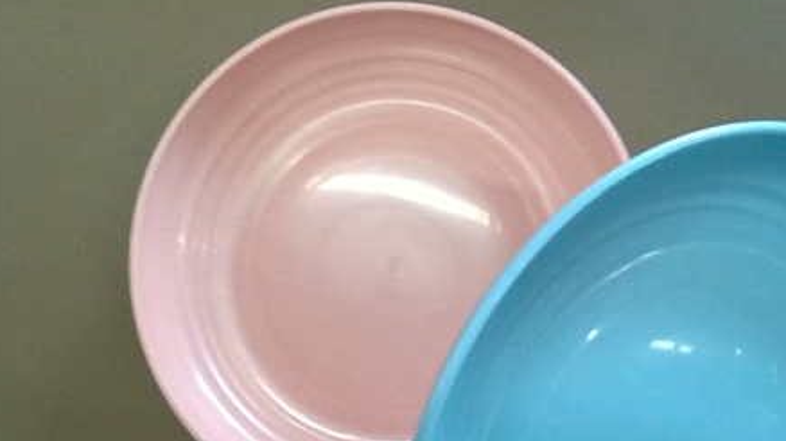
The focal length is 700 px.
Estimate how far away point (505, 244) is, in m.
0.290
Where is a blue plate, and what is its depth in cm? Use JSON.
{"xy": [707, 432], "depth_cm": 17.5}
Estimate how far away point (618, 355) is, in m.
0.168
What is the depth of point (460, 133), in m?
0.290
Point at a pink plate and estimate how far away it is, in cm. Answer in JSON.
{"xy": [349, 181], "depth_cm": 29.3}
